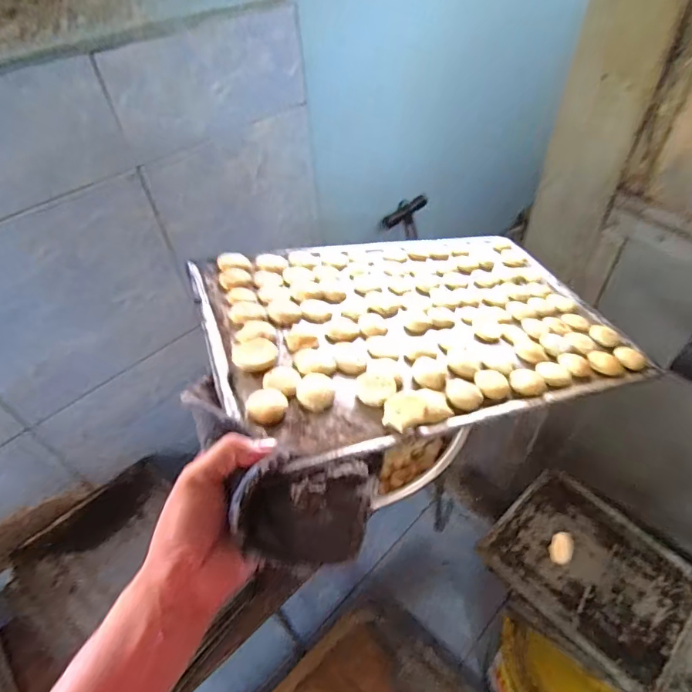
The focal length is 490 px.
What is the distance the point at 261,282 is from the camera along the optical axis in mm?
575

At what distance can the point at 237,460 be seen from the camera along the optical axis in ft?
1.19

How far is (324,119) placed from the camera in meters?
1.24

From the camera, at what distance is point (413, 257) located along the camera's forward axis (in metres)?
0.66

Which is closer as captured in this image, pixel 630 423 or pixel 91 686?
pixel 91 686

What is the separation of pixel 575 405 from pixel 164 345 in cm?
115.9

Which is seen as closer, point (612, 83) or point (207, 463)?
point (207, 463)

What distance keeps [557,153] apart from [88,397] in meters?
1.06

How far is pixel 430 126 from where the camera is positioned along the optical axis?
1434mm

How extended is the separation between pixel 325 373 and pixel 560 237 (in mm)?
598

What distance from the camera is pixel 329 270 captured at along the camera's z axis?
0.61 m

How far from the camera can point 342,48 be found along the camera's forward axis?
116.4cm

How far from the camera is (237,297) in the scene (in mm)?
546

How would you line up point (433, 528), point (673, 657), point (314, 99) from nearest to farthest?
point (673, 657)
point (314, 99)
point (433, 528)

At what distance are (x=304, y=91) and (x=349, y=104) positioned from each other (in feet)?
0.49

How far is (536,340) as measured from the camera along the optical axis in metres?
0.52

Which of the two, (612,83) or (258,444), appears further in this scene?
(612,83)

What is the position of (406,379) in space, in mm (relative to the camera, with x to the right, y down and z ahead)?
(60, 33, 461)

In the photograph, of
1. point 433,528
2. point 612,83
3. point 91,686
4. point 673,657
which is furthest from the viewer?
point 433,528

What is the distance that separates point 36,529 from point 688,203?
1.50 metres

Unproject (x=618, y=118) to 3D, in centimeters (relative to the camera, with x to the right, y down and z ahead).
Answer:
(39.3, -32.6, 67.1)

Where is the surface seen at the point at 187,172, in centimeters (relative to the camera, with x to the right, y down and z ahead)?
(-29.9, -33.8, 105.8)

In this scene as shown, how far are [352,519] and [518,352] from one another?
25.7 cm
